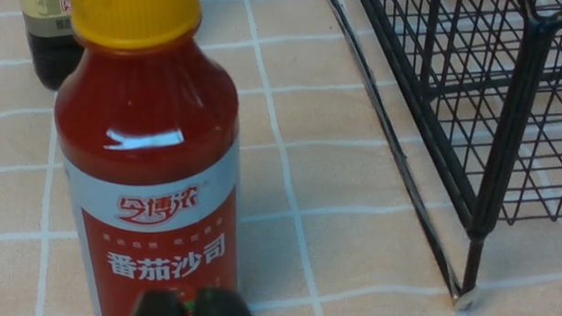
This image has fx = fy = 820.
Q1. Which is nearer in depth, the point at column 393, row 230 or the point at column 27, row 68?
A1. point at column 393, row 230

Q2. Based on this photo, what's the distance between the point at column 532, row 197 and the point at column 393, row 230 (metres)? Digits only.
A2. 0.057

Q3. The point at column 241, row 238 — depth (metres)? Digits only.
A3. 0.312

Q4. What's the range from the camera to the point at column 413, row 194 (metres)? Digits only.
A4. 0.332

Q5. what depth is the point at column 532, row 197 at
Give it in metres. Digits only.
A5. 0.334

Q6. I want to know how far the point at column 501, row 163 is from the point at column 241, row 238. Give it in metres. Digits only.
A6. 0.107

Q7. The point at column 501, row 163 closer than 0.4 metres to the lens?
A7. Yes

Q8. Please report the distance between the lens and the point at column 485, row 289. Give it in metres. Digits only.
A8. 0.300

